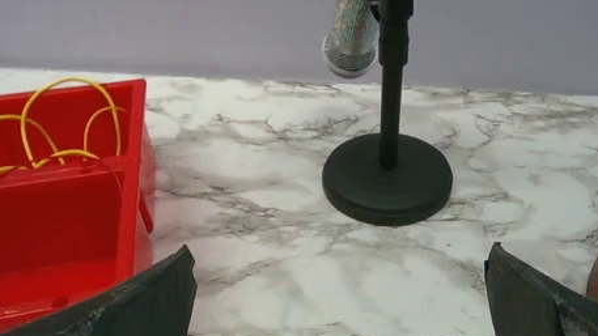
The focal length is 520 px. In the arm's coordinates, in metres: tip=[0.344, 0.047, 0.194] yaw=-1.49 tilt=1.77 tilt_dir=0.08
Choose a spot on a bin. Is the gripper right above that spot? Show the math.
Bin: pixel (55, 237)
Going straight down, the gripper lands: below the image
Offset right in the image ≈ -0.211 m
Offset up in the image ≈ 0.170 m
Image right, in the arm's axes = (cos(yaw), sin(yaw)) = (cos(-1.49), sin(-1.49)) = (0.081, -0.997)
Image up, in the arm's axes = (-sin(yaw), cos(yaw)) = (0.997, 0.081)
Move = offset right · image right + offset up · image up = -0.211 · (0.081, -0.997) + 0.170 · (0.997, 0.081) = (0.152, 0.224) m
Target = tip + move = (0.344, 0.047) + (0.152, 0.224) = (0.496, 0.271) m
Distance to move = √(0.152² + 0.224²) = 0.271 m
Lined up (within 0.02 m)? 0.271 ≥ 0.02, so no
